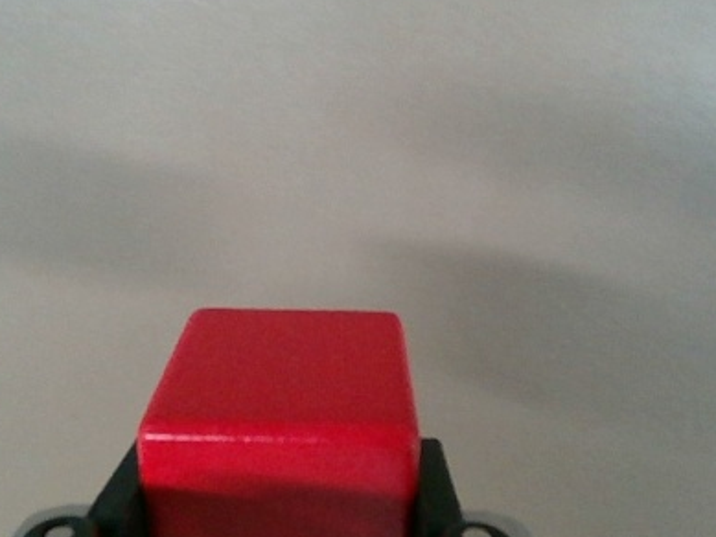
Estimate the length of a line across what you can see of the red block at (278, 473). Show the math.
Physical size ~ 4.8 cm
Edges: (140, 471), (416, 476)
Size in the image = sqrt((416 - 140)**2 + (476 - 471)**2) = 276 px
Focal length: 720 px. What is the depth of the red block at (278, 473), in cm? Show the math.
Distance = focal length * physical size / size in the image = 720 * 4.8 / 276 = 12.5 cm
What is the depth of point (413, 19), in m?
0.275
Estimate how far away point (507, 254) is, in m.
0.298
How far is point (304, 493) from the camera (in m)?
0.124
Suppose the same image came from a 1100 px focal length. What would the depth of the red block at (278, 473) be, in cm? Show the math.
Distance = focal length * physical size / size in the image = 1100 * 4.8 / 276 = 19.1 cm
